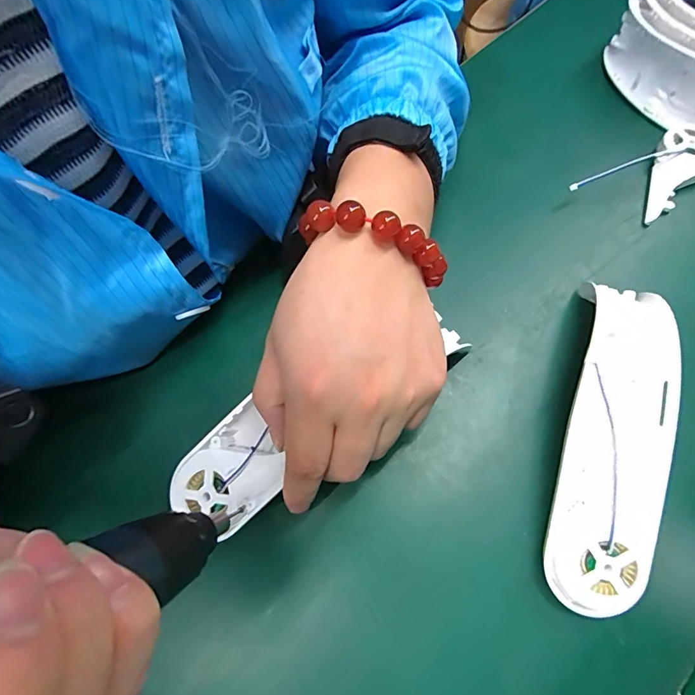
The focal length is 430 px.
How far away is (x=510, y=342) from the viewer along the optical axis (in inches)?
11.25

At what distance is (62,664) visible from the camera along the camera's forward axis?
0.097 meters

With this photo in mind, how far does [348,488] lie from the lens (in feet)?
0.857

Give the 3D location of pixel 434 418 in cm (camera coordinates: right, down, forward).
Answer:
(5.7, 4.6, 27.0)

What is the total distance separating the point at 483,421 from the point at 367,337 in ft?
0.385

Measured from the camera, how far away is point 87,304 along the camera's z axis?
0.737 ft

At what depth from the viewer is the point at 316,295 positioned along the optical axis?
197 millimetres

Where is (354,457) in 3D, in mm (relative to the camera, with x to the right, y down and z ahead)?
(4, 54, 207)

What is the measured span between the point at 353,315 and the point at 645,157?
299 mm

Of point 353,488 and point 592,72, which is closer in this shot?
point 353,488

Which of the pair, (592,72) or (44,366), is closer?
(44,366)

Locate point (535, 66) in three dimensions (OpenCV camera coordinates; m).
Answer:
(0.169, -0.250, 0.379)

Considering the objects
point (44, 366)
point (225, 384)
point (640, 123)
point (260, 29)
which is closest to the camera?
point (260, 29)

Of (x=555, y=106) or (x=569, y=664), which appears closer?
(x=569, y=664)

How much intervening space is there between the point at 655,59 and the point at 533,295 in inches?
8.80

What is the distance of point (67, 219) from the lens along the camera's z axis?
0.668ft

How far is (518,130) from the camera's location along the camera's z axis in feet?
1.147

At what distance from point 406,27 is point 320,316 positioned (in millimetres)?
198

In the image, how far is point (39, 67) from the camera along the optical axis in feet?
0.588

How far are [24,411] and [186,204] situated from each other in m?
0.122

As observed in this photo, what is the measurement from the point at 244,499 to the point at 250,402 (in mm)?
52

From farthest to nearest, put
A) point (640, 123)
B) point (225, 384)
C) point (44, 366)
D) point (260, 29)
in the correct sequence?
1. point (640, 123)
2. point (225, 384)
3. point (44, 366)
4. point (260, 29)

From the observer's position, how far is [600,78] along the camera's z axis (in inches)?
14.50
